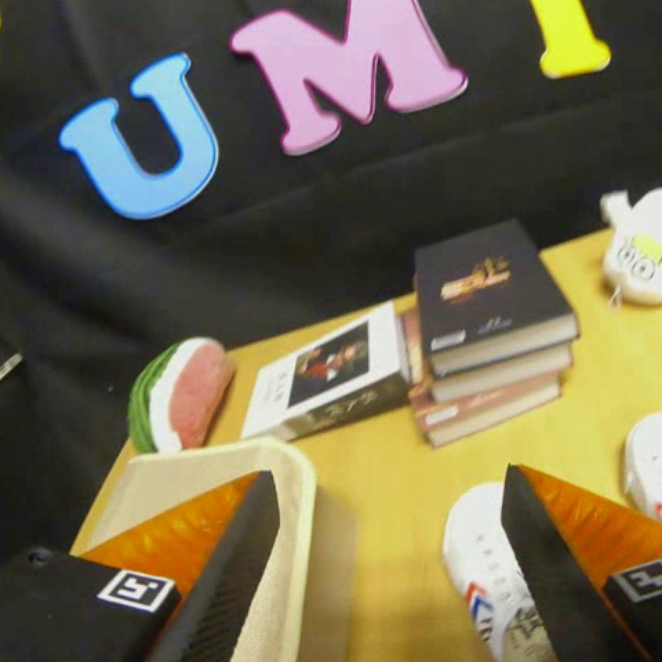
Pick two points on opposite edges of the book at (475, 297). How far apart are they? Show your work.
Real size ≈ 16.9 cm
Edges: (421, 313), (552, 277)
Size in pixels = √((552 - 421)² + (313 - 277)²) = 136 px
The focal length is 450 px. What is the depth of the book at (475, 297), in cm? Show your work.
Depth = focal length · real size / size in pixels = 450 · 16.9 / 136 = 55.9 cm
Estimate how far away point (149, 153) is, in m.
0.760
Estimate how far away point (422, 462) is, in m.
0.487
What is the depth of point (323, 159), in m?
0.796
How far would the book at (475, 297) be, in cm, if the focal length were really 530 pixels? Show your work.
Depth = focal length · real size / size in pixels = 530 · 16.9 / 136 = 65.9 cm
